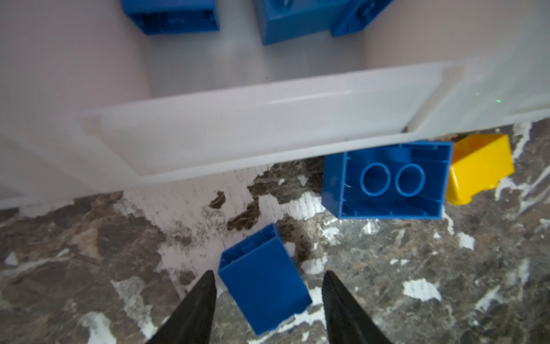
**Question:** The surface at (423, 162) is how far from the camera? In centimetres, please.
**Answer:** Looking through the camera, the surface at (423, 162) is about 8.6 cm away.

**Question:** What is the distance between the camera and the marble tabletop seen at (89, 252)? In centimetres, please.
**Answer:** From the viewpoint of this photo, the marble tabletop seen at (89, 252) is 9.5 cm away.

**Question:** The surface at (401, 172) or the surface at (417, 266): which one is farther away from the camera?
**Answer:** Of the pair the surface at (401, 172) and the surface at (417, 266), the one farther out is the surface at (417, 266).

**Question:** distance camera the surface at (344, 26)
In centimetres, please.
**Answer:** In camera coordinates, the surface at (344, 26) has a depth of 8.6 cm.

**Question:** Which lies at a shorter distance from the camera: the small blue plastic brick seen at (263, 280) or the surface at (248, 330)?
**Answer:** Comparing how far the small blue plastic brick seen at (263, 280) and the surface at (248, 330) are from the camera, the nearer is the small blue plastic brick seen at (263, 280).

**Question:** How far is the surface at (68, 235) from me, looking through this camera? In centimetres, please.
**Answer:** The surface at (68, 235) is at a depth of 9.3 cm.

